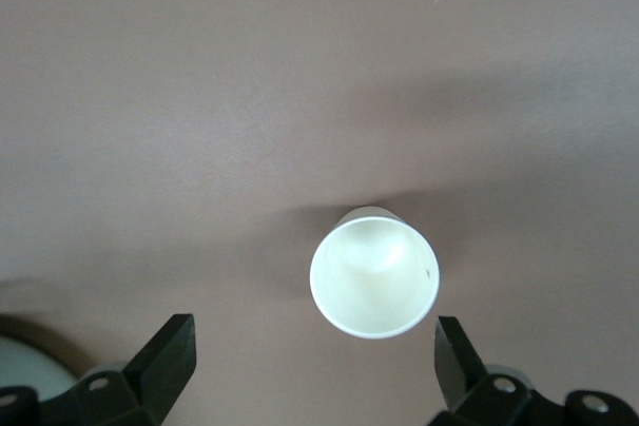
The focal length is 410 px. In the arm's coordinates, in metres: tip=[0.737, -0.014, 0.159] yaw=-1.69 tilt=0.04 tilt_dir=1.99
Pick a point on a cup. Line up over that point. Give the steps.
Cup: pixel (373, 271)
Going straight down, the gripper lands at: (332, 253)
Gap right in the picture: about 0.030 m
Gap up in the picture: about -0.023 m
Picture right, in the arm's axes = (cos(yaw), sin(yaw)) = (cos(-1.69), sin(-1.69)) = (-0.119, -0.993)
Picture up, in the arm's axes = (-sin(yaw), cos(yaw)) = (0.993, -0.119)
Move = gap right * picture right + gap up * picture up = 0.030 * (-0.119, -0.993) + (-0.023) * (0.993, -0.119) = (-0.026, -0.027) m
New position = tip + move = (0.737, -0.014) + (-0.026, -0.027) = (0.711, -0.041) m
Distance to move = sqrt((-0.026)^2 + (-0.027)^2) = 0.037 m
Lined up already (within 0.02 m)? 0.037 >= 0.02, so no
